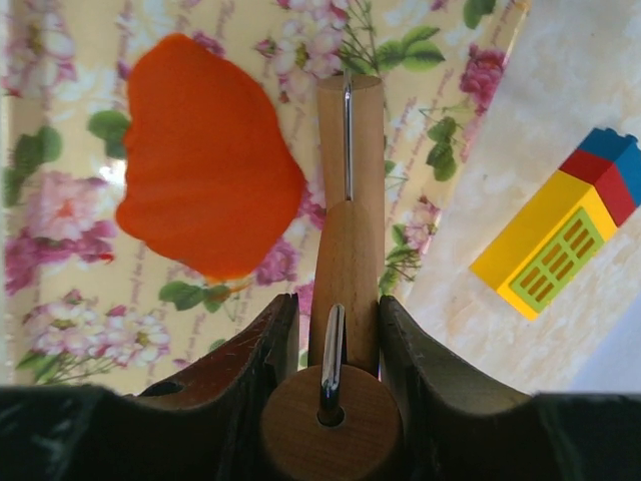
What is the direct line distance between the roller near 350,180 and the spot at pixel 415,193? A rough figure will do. 0.08 meters
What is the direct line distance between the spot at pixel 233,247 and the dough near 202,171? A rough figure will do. 0.04 meters
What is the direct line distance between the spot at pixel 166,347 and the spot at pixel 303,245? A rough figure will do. 0.10 meters
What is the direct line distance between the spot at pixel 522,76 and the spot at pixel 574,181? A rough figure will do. 0.09 meters
